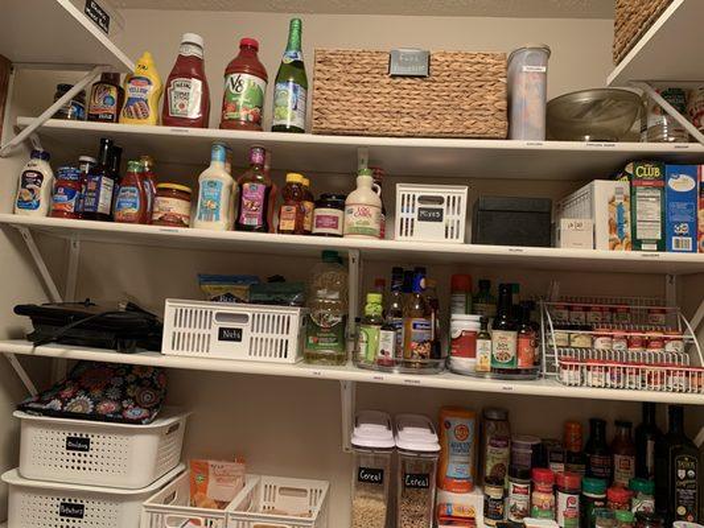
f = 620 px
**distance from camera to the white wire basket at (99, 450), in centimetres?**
Maybe 151.1 centimetres.

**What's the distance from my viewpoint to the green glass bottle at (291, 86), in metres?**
Estimated at 1.534 metres.

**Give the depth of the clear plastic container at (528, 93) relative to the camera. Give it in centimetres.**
148.5 centimetres or so.

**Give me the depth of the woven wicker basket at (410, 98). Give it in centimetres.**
Around 149.5 centimetres.

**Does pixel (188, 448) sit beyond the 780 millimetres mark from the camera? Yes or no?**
yes

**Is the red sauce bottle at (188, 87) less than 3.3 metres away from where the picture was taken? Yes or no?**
yes

